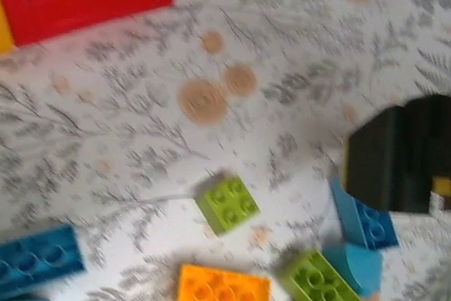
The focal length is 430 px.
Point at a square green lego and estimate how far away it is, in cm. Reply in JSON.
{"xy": [227, 205], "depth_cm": 30.1}
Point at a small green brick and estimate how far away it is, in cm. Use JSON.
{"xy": [310, 279], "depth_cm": 31.5}
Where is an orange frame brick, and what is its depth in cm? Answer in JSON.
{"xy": [210, 292], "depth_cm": 28.1}
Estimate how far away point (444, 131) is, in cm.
21.2
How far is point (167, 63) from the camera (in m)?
0.336
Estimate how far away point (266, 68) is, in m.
0.362
